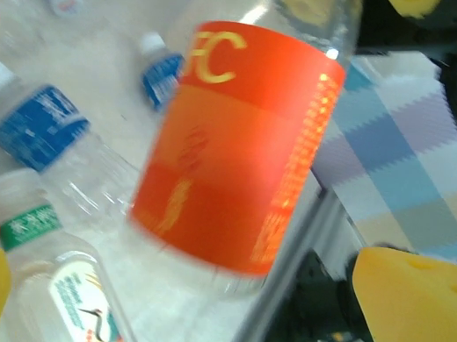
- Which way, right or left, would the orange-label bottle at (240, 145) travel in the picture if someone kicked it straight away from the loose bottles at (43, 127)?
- right
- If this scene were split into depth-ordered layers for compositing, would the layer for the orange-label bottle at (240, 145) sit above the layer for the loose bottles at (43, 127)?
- yes
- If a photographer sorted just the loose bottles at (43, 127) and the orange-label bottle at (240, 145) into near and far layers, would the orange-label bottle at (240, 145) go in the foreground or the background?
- the foreground
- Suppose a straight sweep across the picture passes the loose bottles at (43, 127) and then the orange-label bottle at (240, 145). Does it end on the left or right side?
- right
